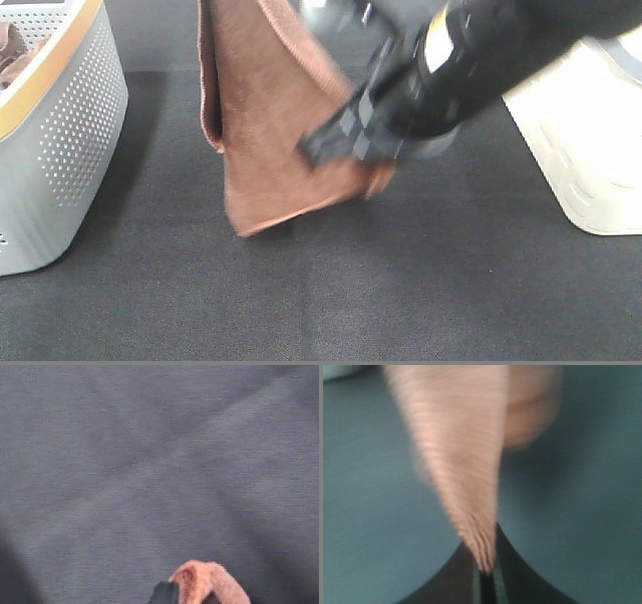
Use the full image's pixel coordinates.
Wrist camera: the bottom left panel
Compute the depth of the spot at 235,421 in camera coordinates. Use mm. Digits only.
570
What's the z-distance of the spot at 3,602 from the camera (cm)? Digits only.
52.6
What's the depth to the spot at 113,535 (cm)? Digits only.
53.7
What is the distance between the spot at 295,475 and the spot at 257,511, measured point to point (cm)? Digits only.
6.3
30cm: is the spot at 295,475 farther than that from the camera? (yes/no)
Yes.
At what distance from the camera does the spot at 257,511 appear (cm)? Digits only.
51.5
